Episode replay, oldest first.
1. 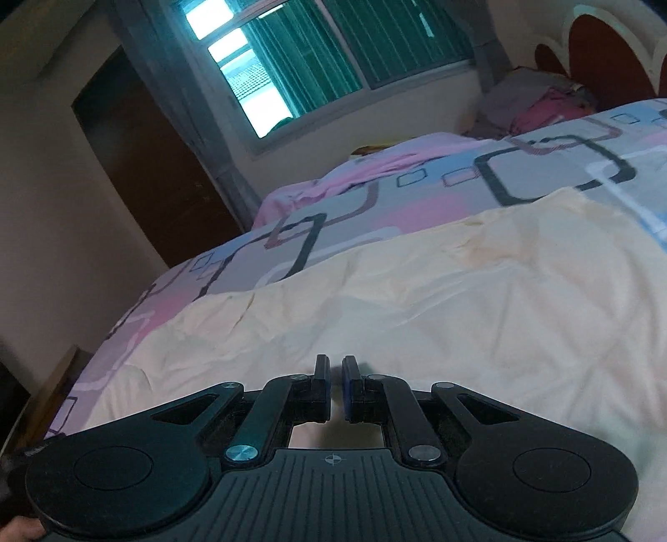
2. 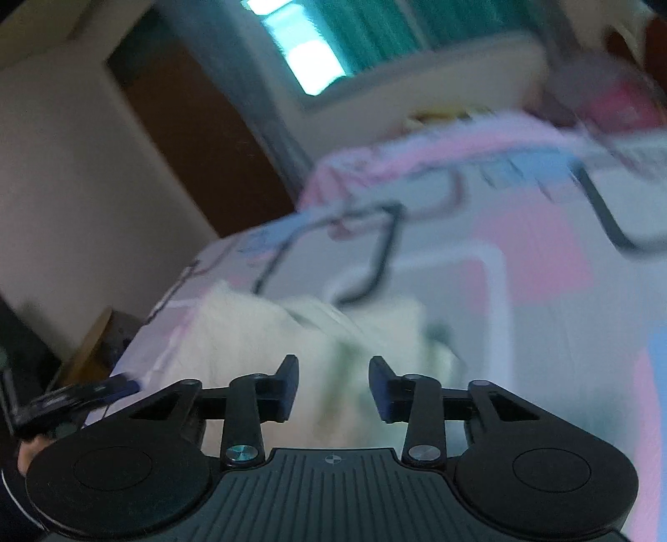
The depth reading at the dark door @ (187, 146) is 1.94 metres.
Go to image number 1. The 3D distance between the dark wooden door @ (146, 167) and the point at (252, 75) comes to 1.07 metres.
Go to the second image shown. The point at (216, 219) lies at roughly 2.35 metres from the camera.
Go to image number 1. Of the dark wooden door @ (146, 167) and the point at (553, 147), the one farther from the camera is the dark wooden door @ (146, 167).
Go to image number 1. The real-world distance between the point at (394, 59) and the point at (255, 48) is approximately 1.10 metres.
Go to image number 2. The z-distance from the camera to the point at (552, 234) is 0.27 metres.
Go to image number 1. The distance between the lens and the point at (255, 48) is 1.79 metres.
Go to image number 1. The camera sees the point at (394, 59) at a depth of 1.49 metres.
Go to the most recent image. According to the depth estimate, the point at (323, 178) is 1.08 metres from the camera.
